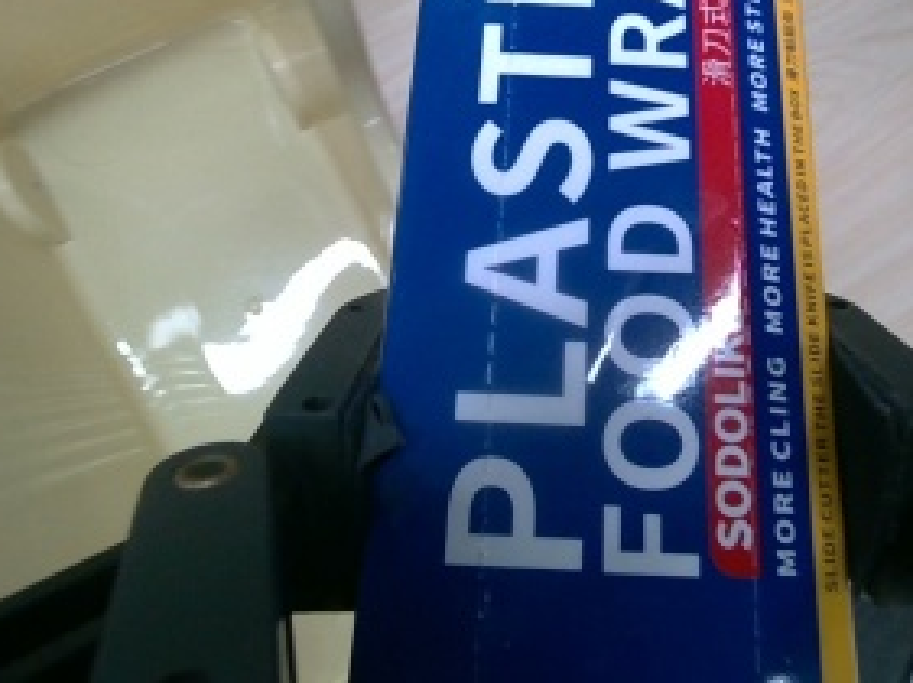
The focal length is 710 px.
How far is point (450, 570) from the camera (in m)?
0.076
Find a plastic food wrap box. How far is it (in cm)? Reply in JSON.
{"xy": [605, 541], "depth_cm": 7.7}
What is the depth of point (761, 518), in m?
0.078
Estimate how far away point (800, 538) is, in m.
0.077
